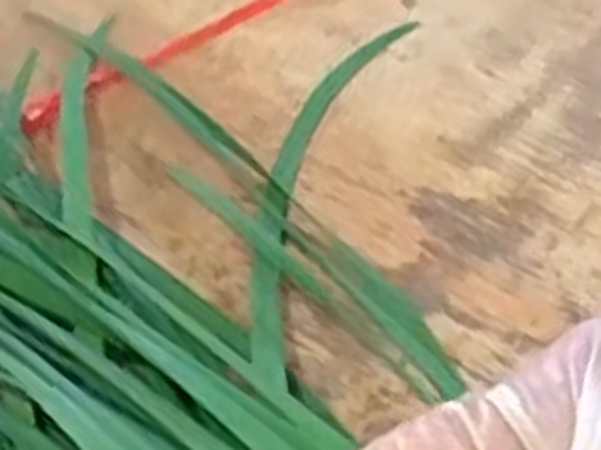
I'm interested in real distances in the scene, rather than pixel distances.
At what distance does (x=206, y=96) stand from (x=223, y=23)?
0.148 ft

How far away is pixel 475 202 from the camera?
41.2cm

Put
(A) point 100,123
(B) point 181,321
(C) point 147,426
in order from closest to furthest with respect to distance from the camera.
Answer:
(C) point 147,426
(B) point 181,321
(A) point 100,123

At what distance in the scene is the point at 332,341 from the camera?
14.61 inches

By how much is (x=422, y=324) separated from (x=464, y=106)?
0.365 ft

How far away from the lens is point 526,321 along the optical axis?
37.3 centimetres

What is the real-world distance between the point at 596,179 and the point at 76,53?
19.1cm

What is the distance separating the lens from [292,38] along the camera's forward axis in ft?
1.56

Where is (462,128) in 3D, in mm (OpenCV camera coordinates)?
(55, -32, 436)

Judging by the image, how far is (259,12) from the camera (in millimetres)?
489

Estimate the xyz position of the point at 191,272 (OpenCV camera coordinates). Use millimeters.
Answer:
(-33, 14, 395)

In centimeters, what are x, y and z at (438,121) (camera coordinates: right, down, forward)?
(4.7, -3.5, 44.0)

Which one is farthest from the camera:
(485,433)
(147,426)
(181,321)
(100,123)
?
(100,123)

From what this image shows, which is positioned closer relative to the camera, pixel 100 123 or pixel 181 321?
pixel 181 321

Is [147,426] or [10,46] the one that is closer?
[147,426]

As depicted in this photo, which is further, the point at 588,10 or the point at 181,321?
the point at 588,10

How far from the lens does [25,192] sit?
396 mm

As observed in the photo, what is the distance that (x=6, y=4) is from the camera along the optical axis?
50.2 cm

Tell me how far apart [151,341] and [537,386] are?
15.1 cm

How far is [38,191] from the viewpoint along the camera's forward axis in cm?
39.8

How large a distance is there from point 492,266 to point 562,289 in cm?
2.2

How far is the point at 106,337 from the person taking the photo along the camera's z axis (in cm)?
33.9

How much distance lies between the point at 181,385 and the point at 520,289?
0.367ft
